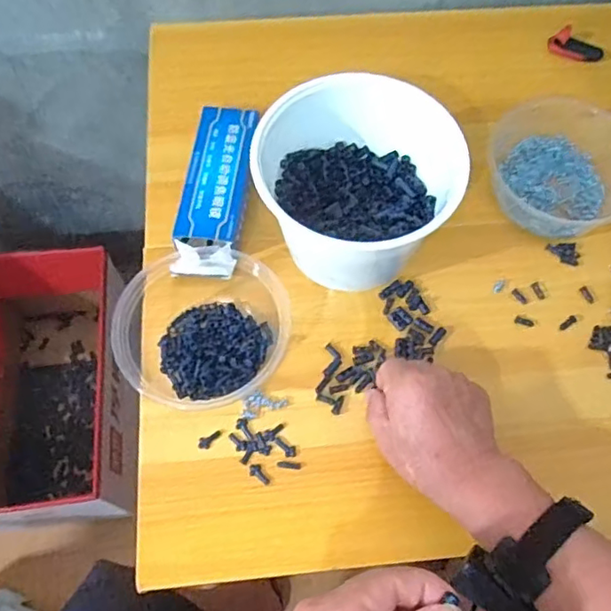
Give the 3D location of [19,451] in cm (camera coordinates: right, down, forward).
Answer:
(-46.1, 23.7, 93.7)

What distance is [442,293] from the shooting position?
0.53 meters

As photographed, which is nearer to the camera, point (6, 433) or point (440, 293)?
point (440, 293)

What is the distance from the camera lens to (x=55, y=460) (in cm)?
96.7

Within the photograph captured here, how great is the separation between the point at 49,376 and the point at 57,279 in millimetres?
181

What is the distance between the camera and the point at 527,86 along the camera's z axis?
25.54 inches

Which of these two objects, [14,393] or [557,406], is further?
[14,393]

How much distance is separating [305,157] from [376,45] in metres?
0.21

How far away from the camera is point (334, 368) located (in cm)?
49.5

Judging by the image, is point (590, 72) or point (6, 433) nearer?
point (590, 72)

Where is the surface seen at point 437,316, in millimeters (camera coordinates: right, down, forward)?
(119, 11, 518)

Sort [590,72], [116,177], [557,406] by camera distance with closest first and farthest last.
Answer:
[557,406] → [590,72] → [116,177]

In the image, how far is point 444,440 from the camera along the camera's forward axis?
39.3 cm

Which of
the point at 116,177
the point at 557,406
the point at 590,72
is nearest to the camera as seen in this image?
the point at 557,406

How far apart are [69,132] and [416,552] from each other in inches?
27.86

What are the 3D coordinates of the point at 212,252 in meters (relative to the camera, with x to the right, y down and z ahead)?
(-0.083, -0.046, 0.528)

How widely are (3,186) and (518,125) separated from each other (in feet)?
2.42

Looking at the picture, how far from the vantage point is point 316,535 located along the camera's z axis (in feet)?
1.45

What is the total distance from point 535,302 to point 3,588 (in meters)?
0.86

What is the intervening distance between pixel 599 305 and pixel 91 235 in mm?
812

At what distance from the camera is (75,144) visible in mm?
843

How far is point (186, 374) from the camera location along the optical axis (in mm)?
482

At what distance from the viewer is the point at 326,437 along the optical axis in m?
0.47
